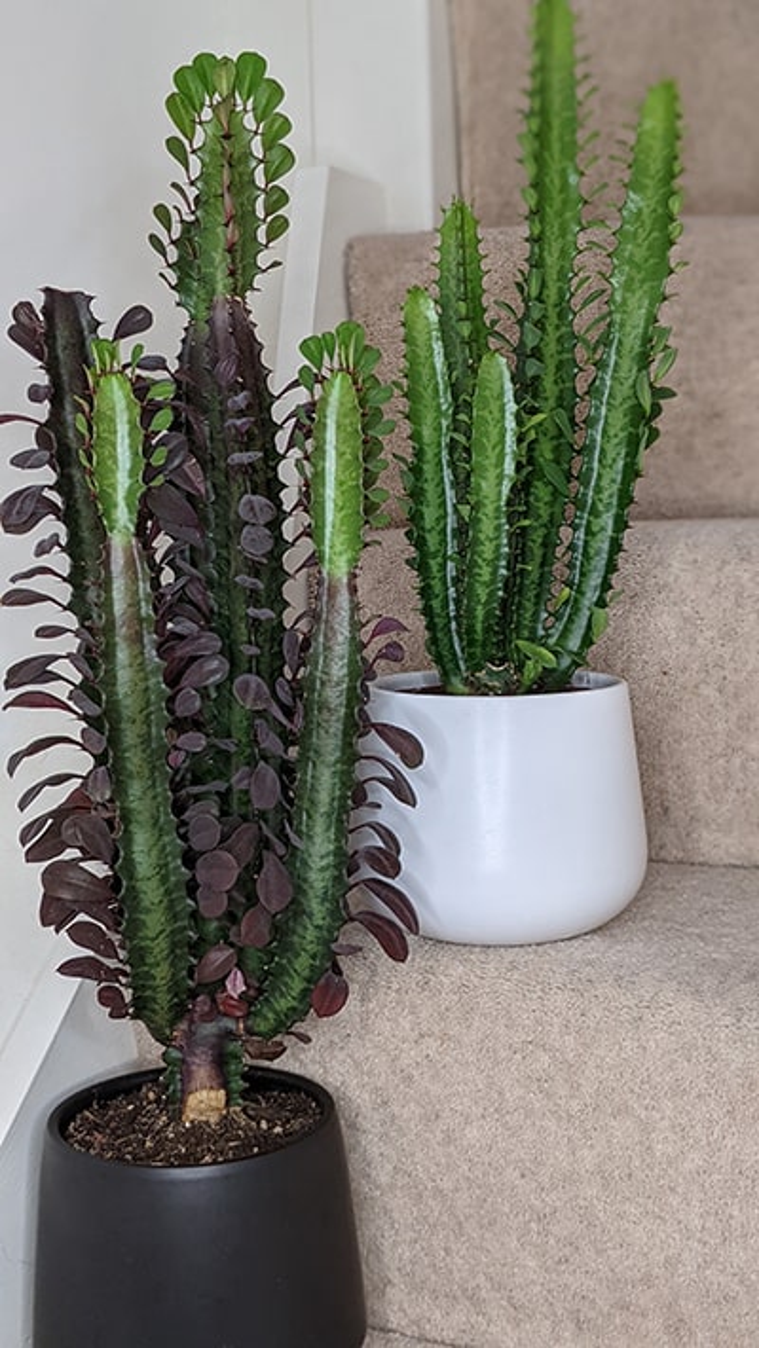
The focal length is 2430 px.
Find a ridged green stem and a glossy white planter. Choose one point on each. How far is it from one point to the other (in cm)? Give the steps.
Ridged green stem: at (137, 723), depth: about 121.5 cm
Glossy white planter: at (518, 810), depth: about 134.6 cm
Difference across the image: about 20.5 cm
Depth difference = 134.6 - 121.5 = 13.1 cm
Straight-line distance = sqrt(difference across the image^2 + depth difference^2) = sqrt(20.5^2 + 13.1^2) = 24.3 cm
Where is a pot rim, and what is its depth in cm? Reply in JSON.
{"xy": [183, 1170], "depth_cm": 122.1}
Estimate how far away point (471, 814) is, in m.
1.353
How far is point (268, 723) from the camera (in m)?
1.291
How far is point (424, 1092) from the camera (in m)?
1.359
